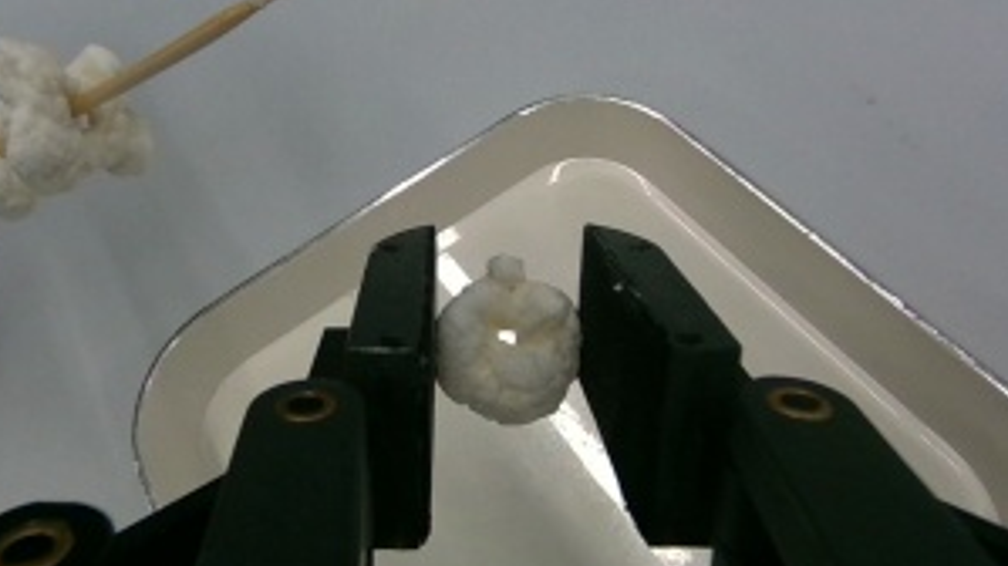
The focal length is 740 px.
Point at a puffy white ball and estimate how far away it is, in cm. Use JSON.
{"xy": [510, 331], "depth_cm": 8.6}
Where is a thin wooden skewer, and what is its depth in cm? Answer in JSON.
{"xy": [92, 96], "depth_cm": 11.5}
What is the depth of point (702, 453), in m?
0.073
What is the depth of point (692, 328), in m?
0.073
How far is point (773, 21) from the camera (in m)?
0.223
